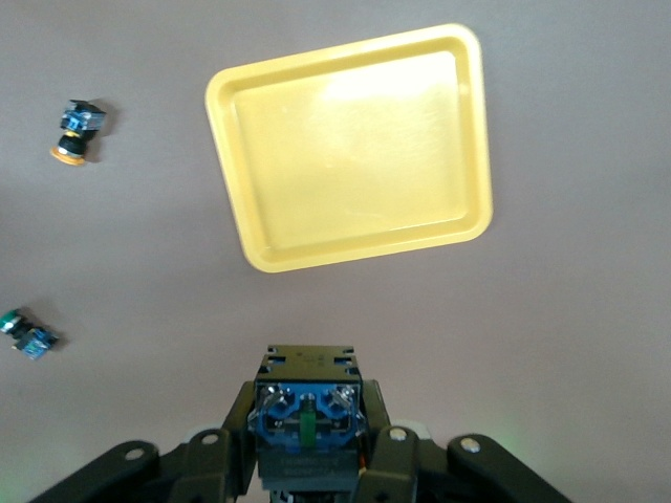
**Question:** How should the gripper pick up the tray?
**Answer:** Gently, by its raised rim.

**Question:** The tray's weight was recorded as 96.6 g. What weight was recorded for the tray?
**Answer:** 96.6 g

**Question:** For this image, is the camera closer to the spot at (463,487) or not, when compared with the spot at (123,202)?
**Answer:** Yes.

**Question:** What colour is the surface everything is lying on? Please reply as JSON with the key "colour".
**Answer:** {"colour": "grey"}

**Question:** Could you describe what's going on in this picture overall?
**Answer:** A robot gripper reaches in from the bottom of the view over a plain grey surface. A shallow rectangular tray with rounded corners lies in front of it. Two small parts with coloured caps and see-through blue sections lie off to the left.

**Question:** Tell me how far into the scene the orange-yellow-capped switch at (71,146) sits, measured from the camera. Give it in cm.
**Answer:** Around 50.8 cm.

